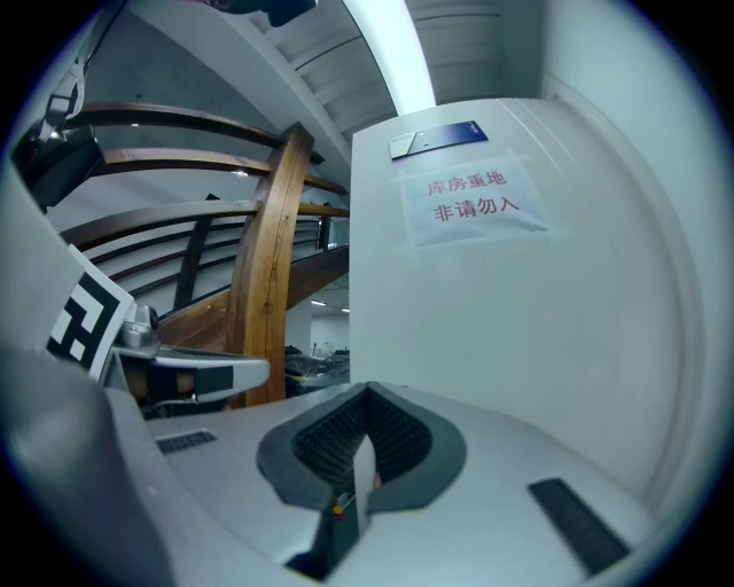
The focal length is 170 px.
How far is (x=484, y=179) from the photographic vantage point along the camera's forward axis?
30.6 centimetres

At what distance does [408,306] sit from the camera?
33.0cm

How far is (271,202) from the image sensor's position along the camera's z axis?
534 mm

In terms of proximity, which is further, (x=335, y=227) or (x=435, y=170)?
(x=335, y=227)

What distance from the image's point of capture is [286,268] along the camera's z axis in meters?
0.584

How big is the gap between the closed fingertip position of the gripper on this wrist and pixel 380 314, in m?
0.248

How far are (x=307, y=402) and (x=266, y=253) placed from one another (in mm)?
560

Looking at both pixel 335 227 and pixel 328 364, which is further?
pixel 335 227

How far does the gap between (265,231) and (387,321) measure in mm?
495

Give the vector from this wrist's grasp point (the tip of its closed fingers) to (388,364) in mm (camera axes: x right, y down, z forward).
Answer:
(45, 83, 218)

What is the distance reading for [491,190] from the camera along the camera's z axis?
11.68 inches

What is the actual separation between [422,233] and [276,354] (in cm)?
54.6

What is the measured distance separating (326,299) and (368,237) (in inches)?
119.55

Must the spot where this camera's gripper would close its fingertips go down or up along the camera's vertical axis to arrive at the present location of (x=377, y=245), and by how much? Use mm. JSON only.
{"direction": "up", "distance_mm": 164}

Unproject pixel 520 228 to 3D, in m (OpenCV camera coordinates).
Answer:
(0.294, -0.128, 0.262)

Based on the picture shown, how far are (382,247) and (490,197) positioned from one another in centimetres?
26.2

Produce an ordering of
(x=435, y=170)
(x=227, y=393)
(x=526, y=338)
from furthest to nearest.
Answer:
1. (x=435, y=170)
2. (x=526, y=338)
3. (x=227, y=393)

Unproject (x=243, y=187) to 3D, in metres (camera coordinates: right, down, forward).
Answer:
(-1.546, -1.327, 1.668)

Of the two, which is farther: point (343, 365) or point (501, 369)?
point (343, 365)

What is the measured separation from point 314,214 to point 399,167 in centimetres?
63.3

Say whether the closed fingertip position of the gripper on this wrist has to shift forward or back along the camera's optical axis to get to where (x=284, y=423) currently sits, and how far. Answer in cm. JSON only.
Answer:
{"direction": "back", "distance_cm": 4.8}

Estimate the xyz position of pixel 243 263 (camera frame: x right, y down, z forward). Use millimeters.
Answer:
(-413, -104, 496)

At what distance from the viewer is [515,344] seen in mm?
237

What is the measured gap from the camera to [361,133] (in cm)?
51.7

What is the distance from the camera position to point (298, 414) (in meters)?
0.068

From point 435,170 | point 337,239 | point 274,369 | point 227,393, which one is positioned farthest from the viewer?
point 337,239

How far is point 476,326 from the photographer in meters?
0.272
